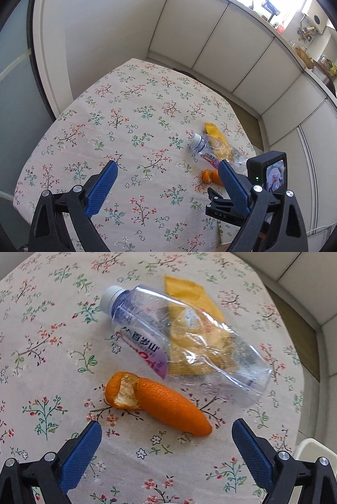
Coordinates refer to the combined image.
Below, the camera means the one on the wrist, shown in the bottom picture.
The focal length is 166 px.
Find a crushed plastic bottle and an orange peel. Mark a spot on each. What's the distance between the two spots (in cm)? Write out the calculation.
Crushed plastic bottle: pixel (184, 349), depth ≈ 15.0 cm
Orange peel: pixel (159, 402), depth ≈ 13.1 cm
Gap across the image ≈ 5.0 cm
Depth gap = 15.0 − 13.1 = 1.9 cm
Straight-line distance = √(gap across the image² + depth gap²) = √(5.0² + 1.9²) = 5.3 cm
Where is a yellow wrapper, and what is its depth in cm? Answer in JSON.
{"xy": [194, 296], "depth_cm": 19.3}
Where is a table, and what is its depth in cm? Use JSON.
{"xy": [36, 312], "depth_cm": 15.9}
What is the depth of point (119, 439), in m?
0.137
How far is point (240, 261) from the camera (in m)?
0.274
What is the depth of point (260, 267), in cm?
62.5
